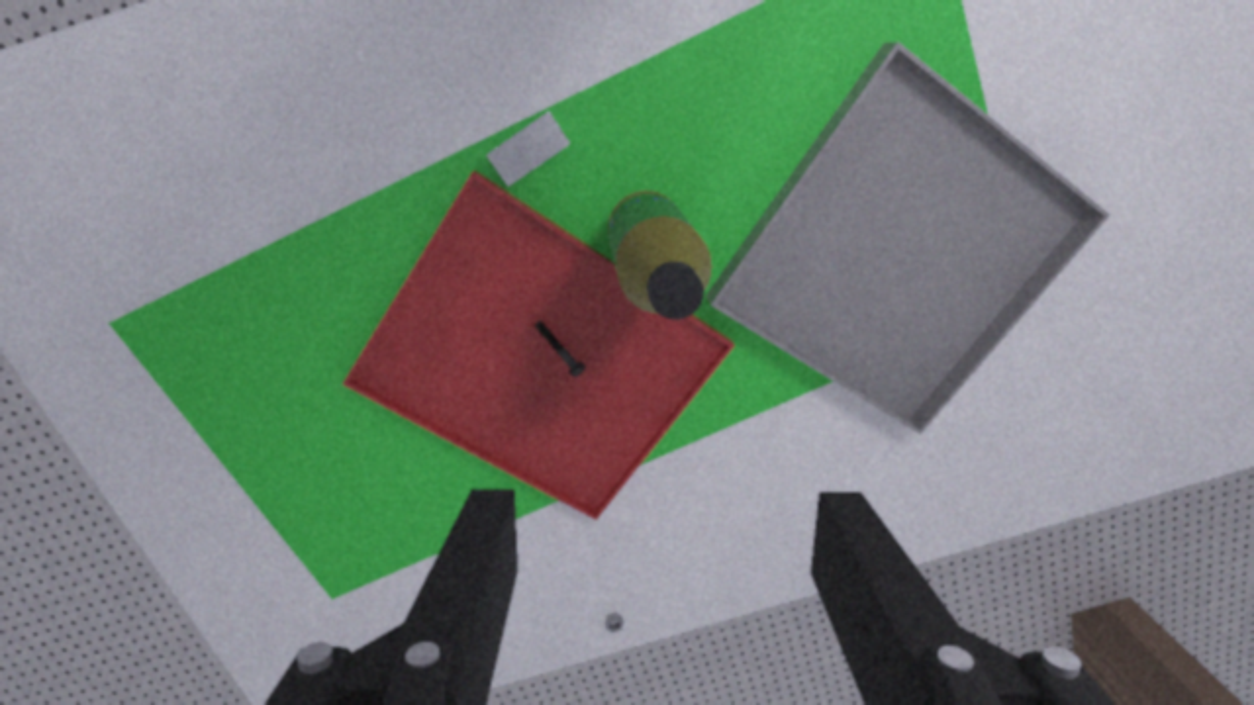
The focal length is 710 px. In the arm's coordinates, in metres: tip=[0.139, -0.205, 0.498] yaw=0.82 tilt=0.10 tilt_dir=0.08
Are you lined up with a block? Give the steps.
Block: at (528, 149)
Spot straight below the gripper: (595, 202)
Gap right in the picture ≈ -0.047 m
Gap up in the picture ≈ 0.039 m
Picture right, in the arm's axes = (cos(yaw), sin(yaw)) = (cos(0.82), sin(0.82)) = (0.682, 0.731)
Picture up, in the arm's axes = (-sin(yaw), cos(yaw)) = (-0.731, 0.682)
Move = gap right × picture right + gap up × picture up = -0.047 × (0.682, 0.731) + 0.039 × (-0.731, 0.682) = (-0.061, -0.008) m
Goal = tip + move = (0.139, -0.205) + (-0.061, -0.008) = (0.078, -0.213) m
Length of the move = √((-0.061)² + (-0.008)²) = 0.062 m
Lined up (within 0.02 m)? 0.062 ≥ 0.02, so no
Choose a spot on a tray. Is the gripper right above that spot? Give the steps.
Tray: at (506, 371)
Spot straight below the gripper: (595, 202)
Gap right in the picture ≈ -0.072 m
Gap up in the picture ≈ -0.134 m
Picture right, in the arm's axes = (cos(yaw), sin(yaw)) = (cos(0.82), sin(0.82)) = (0.682, 0.731)
Picture up, in the arm's axes = (-sin(yaw), cos(yaw)) = (-0.731, 0.682)
Move = gap right × picture right + gap up × picture up = -0.072 × (0.682, 0.731) + (-0.134) × (-0.731, 0.682) = (0.049, -0.144) m
Goal = tip + move = (0.139, -0.205) + (0.049, -0.144) = (0.188, -0.349) m
Length of the move = √(0.049² + (-0.144)²) = 0.152 m
Lined up (within 0.02 m)? 0.152 ≥ 0.02, so no
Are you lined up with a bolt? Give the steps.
Bolt: at (561, 349)
Spot straight below the gripper: (595, 202)
Gap right in the picture ≈ -0.027 m
Gap up in the picture ≈ -0.113 m
Picture right, in the arm's axes = (cos(yaw), sin(yaw)) = (cos(0.82), sin(0.82)) = (0.682, 0.731)
Picture up, in the arm's axes = (-sin(yaw), cos(yaw)) = (-0.731, 0.682)
Move = gap right × picture right + gap up × picture up = -0.027 × (0.682, 0.731) + (-0.113) × (-0.731, 0.682) = (0.064, -0.097) m
Goal = tip + move = (0.139, -0.205) + (0.064, -0.097) = (0.203, -0.302) m
Length of the move = √(0.064² + (-0.097)²) = 0.116 m
Lined up (within 0.02 m)? 0.116 ≥ 0.02, so no
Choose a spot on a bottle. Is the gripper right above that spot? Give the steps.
Bottle: at (659, 255)
Spot straight below the gripper: (595, 202)
Gap right in the picture ≈ 0.031 m
Gap up in the picture ≈ -0.005 m
Picture right, in the arm's axes = (cos(yaw), sin(yaw)) = (cos(0.82), sin(0.82)) = (0.682, 0.731)
Picture up, in the arm's axes = (-sin(yaw), cos(yaw)) = (-0.731, 0.682)
Move = gap right × picture right + gap up × picture up = 0.031 × (0.682, 0.731) + (-0.005) × (-0.731, 0.682) = (0.025, 0.019) m
Goal = tip + move = (0.139, -0.205) + (0.025, 0.019) = (0.164, -0.186) m
Length of the move = √(0.025² + 0.019²) = 0.031 m
Lined up (within 0.02 m)? 0.031 ≥ 0.02, so no
